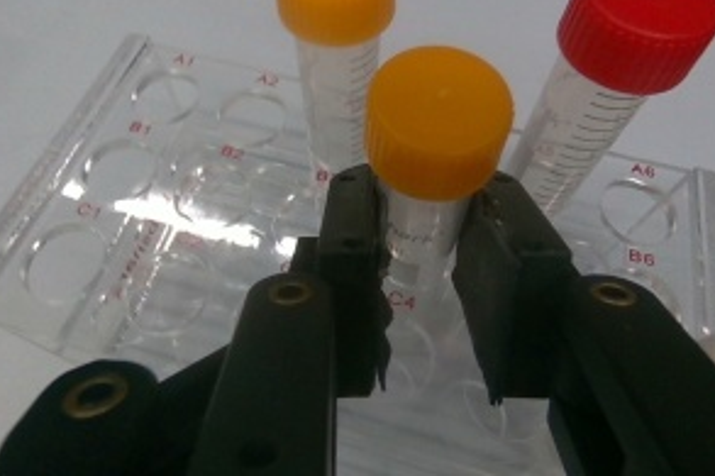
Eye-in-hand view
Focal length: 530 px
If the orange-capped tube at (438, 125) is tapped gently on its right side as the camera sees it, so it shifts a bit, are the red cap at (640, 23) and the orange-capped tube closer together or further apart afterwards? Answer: further apart
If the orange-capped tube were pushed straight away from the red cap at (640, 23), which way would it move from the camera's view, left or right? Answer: left
